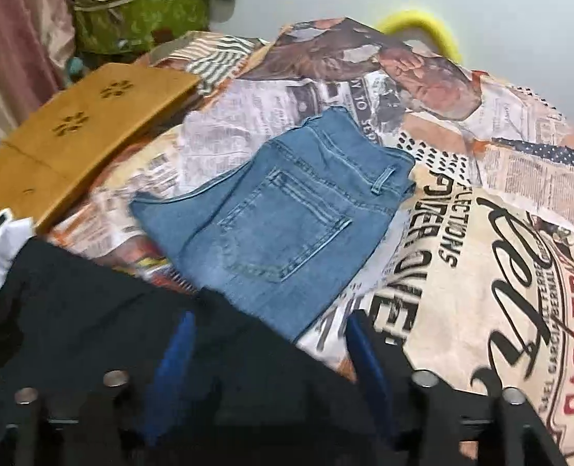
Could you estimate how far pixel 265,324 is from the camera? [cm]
24.9 centimeters, roughly.
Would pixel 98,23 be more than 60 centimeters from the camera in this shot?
Yes.
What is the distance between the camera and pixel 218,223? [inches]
Depth: 14.0 inches.
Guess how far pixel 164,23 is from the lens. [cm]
Its depth is about 107.5 centimeters.
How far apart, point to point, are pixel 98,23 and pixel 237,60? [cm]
That's roughly 95.3 centimeters.
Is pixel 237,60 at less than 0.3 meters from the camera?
No.
